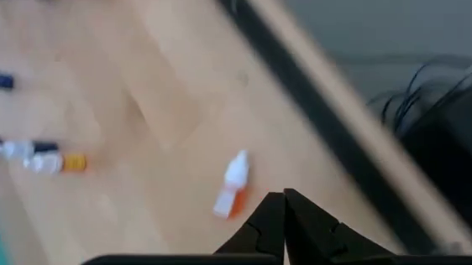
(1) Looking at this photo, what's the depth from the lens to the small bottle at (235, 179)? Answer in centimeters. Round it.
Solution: 20 centimeters
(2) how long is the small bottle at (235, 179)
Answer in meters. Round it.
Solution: 0.05 meters
